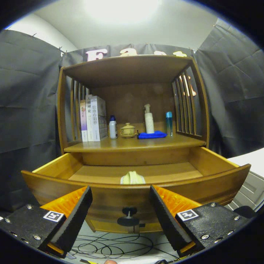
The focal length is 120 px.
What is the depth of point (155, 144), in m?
0.398
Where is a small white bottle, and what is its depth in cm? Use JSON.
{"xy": [112, 128], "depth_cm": 60.9}
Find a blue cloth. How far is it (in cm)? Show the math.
Location: (152, 135)
Opposite edges: (137, 136), (166, 134)
Span in the image = √((166 - 137)² + (136 - 134)²) = 29 px
Real span ≈ 13.9 cm
Depth = focal length · real span / span in the image = 120 · 13.9 / 29 = 57.5 cm
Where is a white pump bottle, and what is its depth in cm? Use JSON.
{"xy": [149, 120], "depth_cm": 61.8}
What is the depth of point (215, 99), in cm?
86.7
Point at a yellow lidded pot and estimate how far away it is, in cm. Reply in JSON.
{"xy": [127, 131], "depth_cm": 60.3}
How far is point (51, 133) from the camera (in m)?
0.941
